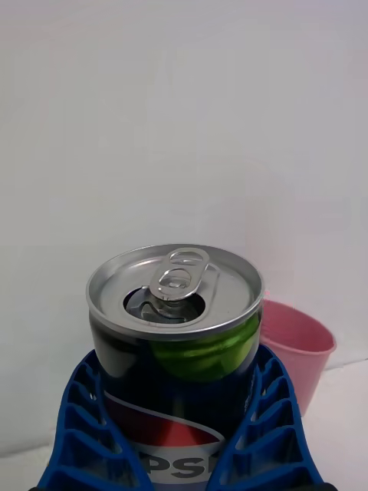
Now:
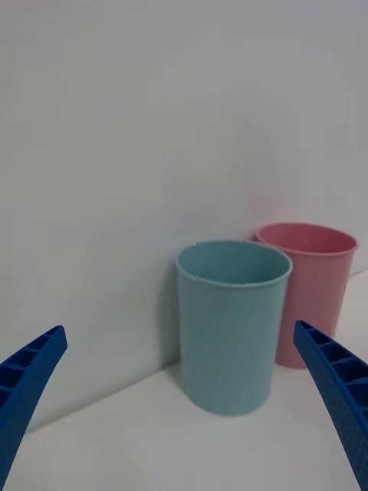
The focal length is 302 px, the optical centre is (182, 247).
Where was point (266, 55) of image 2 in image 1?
[278, 128]
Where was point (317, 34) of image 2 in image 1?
[335, 121]
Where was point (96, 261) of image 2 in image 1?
[42, 296]
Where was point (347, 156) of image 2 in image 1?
[346, 245]
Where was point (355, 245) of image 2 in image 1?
[333, 345]
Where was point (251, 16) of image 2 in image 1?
[270, 88]
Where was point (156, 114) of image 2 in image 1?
[148, 159]
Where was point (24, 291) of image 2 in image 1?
out of view
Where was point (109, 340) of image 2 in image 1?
[35, 386]
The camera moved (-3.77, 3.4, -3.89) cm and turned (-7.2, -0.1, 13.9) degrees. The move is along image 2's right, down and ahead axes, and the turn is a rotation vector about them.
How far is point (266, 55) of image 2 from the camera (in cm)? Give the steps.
Same point in image 1: (278, 128)
Lens distortion: small
Corrected for the turn = (278, 128) rotated by (7.2, 0.1, -13.9) degrees = (247, 60)
Disparity in x = 247 − 266 = -19 px
Pixels from centre = 247 − 182 = 65 px
Depth = (focal length × move right − pixels from centre × move ahead) / disparity = (302 × (-3.77) − 65 × (-3.89)) / (-19) = (-1138.54 − (-252.85)) / (-19) = -885.69 / (-19) = 46.6 cm
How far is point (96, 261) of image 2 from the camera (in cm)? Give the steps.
Same point in image 1: (42, 296)
Lens distortion: small
Corrected for the turn = (42, 296) rotated by (7.2, 0.1, -13.9) degrees = (56, 289)
Disparity in x = 56 − 96 = -40 px
Pixels from centre = 56 − 182 = -126 px
Depth = (focal length × move right − pixels from centre × move ahead) / disparity = (302 × (-3.77) − (-126) × (-3.89)) / (-40) = (-1138.54 − 490.14) / (-40) = -1628.68 / (-40) = 40.7 cm
